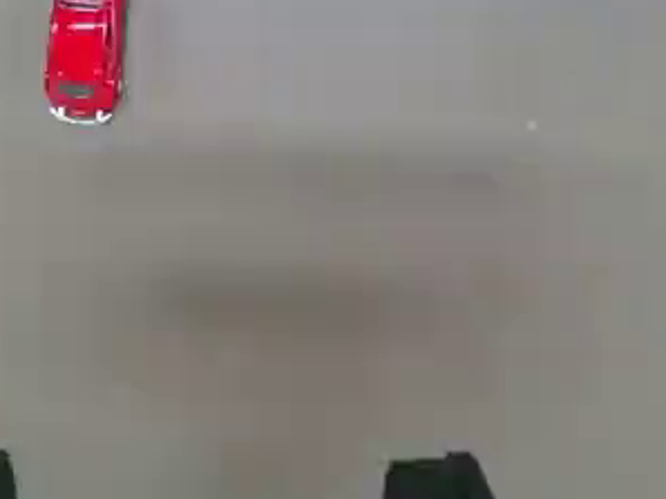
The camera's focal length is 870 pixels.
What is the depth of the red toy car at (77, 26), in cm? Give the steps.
Actual size ≈ 4.2 cm
Endpoints: (50, 25), (121, 29)
Apparent size = sqrt((121 - 50)^2 + (29 - 25)^2) = 71 px
Distance from the camera = focal length * actual size / apparent size = 870 * 4.2 / 71 = 51.5 cm
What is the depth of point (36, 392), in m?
0.611
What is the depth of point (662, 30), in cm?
53.9
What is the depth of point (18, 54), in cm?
55.2
